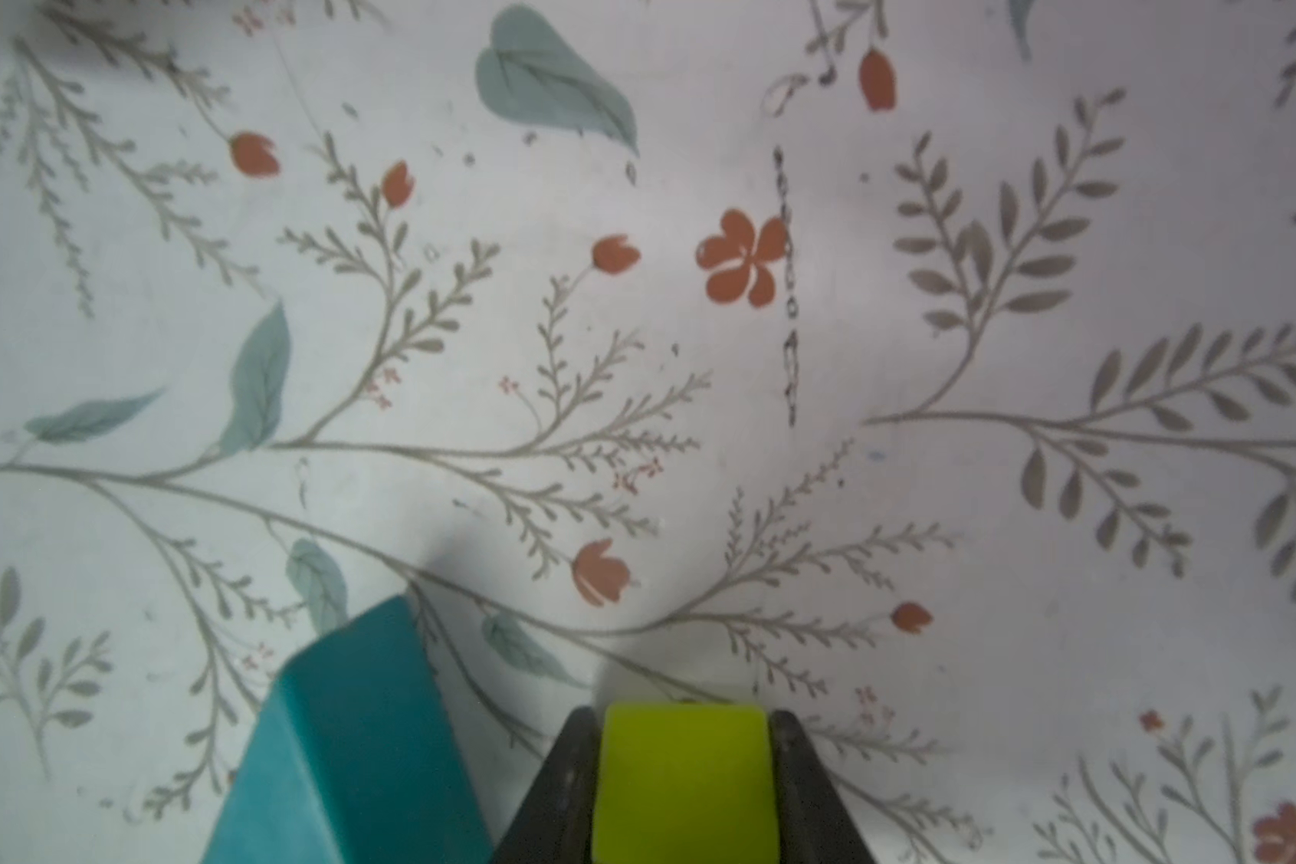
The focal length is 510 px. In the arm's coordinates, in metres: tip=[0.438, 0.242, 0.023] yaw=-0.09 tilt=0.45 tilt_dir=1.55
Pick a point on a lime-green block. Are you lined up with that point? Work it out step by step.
Lime-green block: pixel (687, 845)
Going straight down, the gripper lands at: (687, 744)
Error right in the picture ≈ 0.001 m
Error up in the picture ≈ -0.002 m
Picture right, in the arm's axes = (cos(yaw), sin(yaw)) = (cos(-0.09), sin(-0.09)) = (0.996, -0.090)
Picture up, in the arm's axes = (-sin(yaw), cos(yaw)) = (0.090, 0.996)
Move = error right × picture right + error up × picture up = 0.001 × (0.996, -0.090) + (-0.002) × (0.090, 0.996) = (0.001, -0.002) m
Goal = tip + move = (0.438, 0.242) + (0.001, -0.002) = (0.439, 0.240) m
Length of the move = √(0.001² + (-0.002)²) = 0.002 m
Lined up (within 0.02 m)? 0.002 < 0.02, so yes
